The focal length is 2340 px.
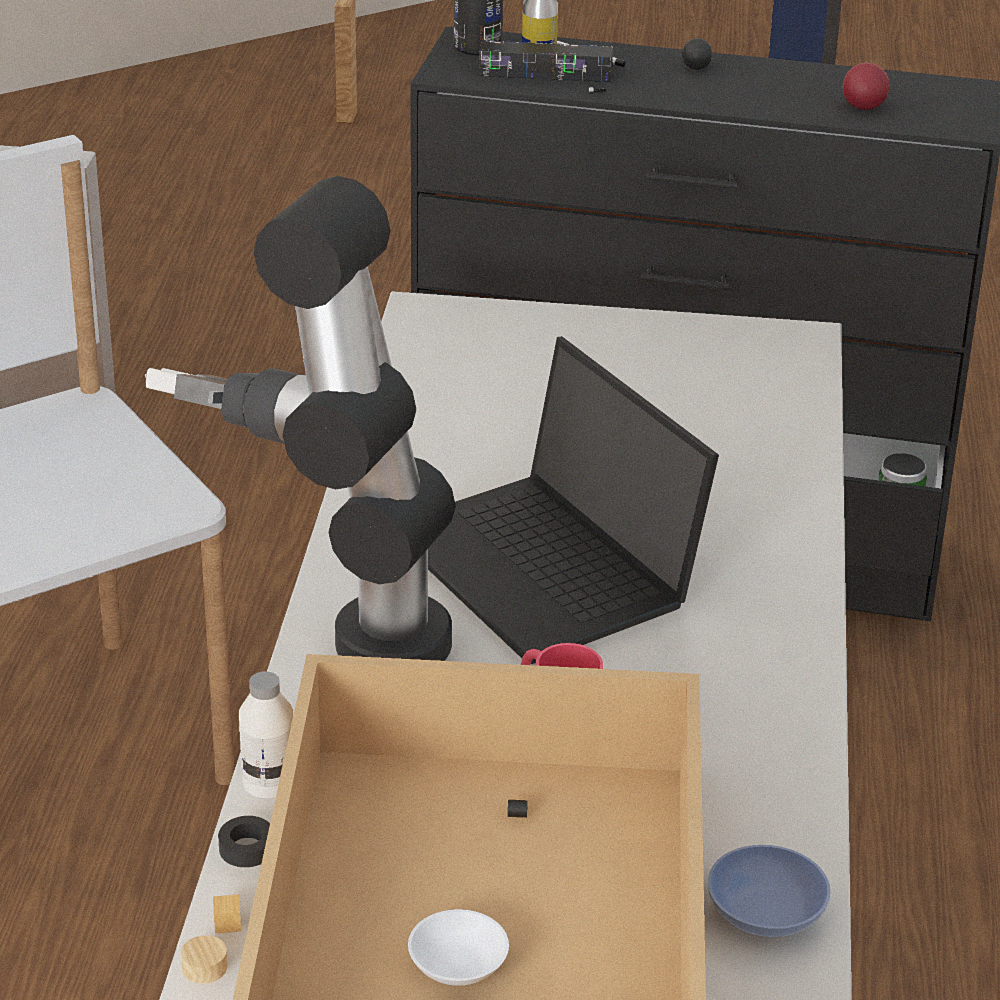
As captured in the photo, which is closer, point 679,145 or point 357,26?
point 679,145

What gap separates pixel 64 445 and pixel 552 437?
2.621ft

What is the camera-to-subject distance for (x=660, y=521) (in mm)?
2664

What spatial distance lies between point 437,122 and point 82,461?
28.61 inches

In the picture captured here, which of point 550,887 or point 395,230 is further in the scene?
point 395,230

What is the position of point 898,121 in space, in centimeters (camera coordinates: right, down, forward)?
(56.9, -54.0, 333.5)

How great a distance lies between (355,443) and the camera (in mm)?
2331

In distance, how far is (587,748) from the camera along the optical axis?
241.0 centimetres

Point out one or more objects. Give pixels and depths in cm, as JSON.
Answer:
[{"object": "bowl", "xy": [458, 946], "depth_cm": 219.3}, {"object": "cube", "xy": [226, 913], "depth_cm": 219.9}]

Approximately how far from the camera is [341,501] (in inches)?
111.73

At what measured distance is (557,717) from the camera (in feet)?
7.843

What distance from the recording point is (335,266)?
7.535ft

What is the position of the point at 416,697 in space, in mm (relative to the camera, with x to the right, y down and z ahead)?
(-85, 202, 2387)

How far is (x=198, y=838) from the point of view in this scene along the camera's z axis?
3263 millimetres

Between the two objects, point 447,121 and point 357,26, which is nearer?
point 447,121

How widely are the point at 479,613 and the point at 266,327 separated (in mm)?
1960

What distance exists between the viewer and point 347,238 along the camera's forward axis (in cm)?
230.9

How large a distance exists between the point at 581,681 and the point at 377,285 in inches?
93.80
